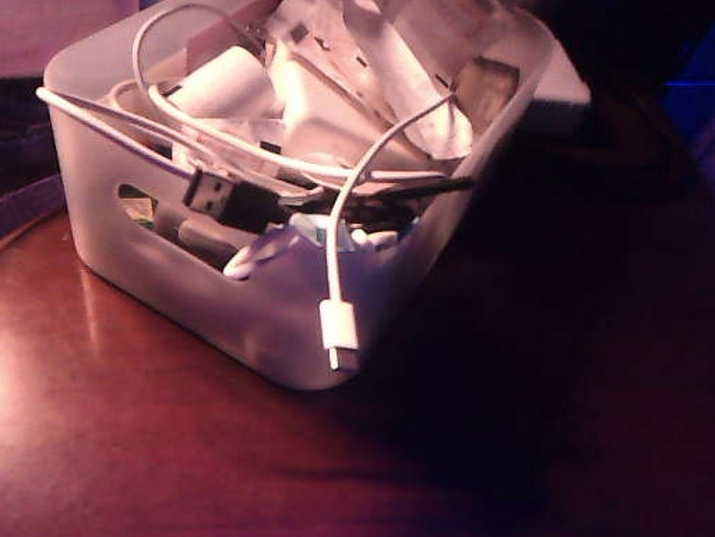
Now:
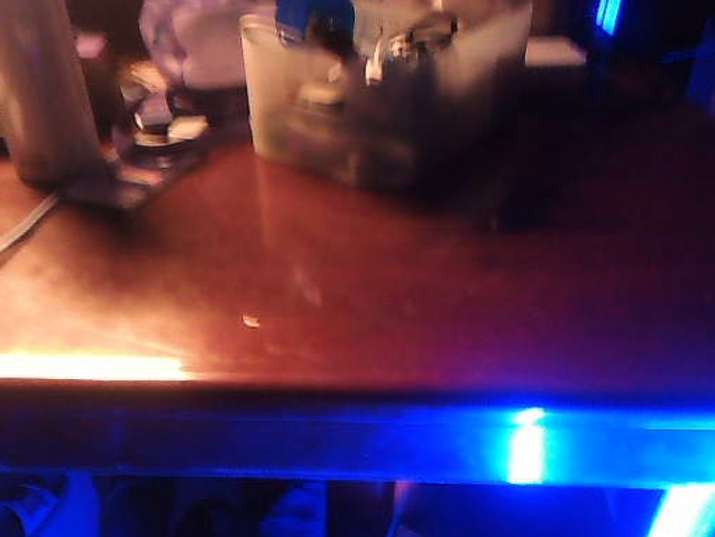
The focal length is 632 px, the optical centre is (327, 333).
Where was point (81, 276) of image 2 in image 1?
out of view
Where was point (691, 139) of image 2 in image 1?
[714, 278]
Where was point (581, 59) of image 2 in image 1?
[583, 97]
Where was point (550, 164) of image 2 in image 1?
[542, 328]
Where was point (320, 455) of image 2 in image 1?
out of view
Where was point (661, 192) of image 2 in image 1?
[693, 422]
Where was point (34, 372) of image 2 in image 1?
out of view
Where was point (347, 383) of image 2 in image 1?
out of view
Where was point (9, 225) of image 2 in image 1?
out of view
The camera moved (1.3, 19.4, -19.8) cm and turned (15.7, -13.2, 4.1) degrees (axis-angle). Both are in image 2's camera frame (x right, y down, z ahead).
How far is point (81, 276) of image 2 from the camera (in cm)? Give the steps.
In image 1: out of view, so can't triangulate
Estimated depth ≈ 36.7 cm
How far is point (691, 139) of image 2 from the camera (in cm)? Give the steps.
In image 1: (714, 278)
Lens distortion: small
With the camera's turn undone = (714, 278) rotated by (-15.7, 13.2, -4.1) degrees = (957, 420)
Shift in y = 420 - 139 = 281 px
Pixels from centre = 420 - 333 = 87 px
Depth = (focal length · move down - pixels from centre · move ahead) / shift = (632 · 19.4 - 87 · (-19.8)) / 281 = (12260.8 - (-1722.6)) / 281 = 13983.4 / 281 = 49.8 cm
